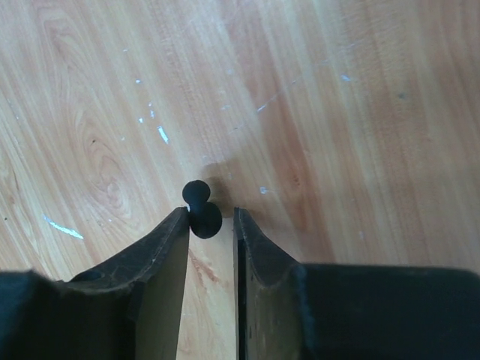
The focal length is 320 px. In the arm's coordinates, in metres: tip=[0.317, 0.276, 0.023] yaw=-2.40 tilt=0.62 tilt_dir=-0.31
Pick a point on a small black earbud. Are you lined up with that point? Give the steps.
Small black earbud: pixel (204, 213)
Spot straight below the gripper: (207, 217)
Gap right in the picture ≈ -0.001 m
Gap up in the picture ≈ 0.002 m
Picture right, in the arm's axes = (cos(yaw), sin(yaw)) = (cos(-2.40), sin(-2.40)) = (-0.737, -0.675)
Picture up, in the arm's axes = (-sin(yaw), cos(yaw)) = (0.675, -0.737)
Move = gap right * picture right + gap up * picture up = -0.001 * (-0.737, -0.675) + 0.002 * (0.675, -0.737) = (0.002, -0.001) m
New position = tip + move = (0.317, 0.276) + (0.002, -0.001) = (0.319, 0.275) m
Distance to move = sqrt(0.002^2 + (-0.001)^2) = 0.002 m
Lined up (within 0.02 m)? 0.002 < 0.02, so yes
